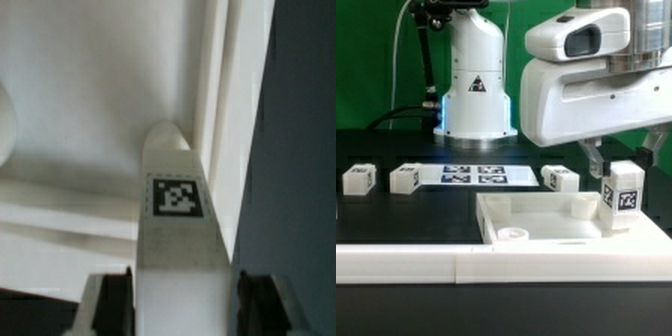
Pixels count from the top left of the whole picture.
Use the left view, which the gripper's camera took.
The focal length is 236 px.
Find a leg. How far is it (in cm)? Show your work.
Pixel: (180, 210)
Edges: (140, 229), (218, 229)
Size in pixels = 218 - 140 = 78 px
Actual size ≈ 2.9 cm
Distance from the camera = focal length × actual size / size in pixels = 236 × 2.9 / 78 = 8.8 cm
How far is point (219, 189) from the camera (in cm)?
15.5
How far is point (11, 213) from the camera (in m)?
0.14
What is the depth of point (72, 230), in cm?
14.3
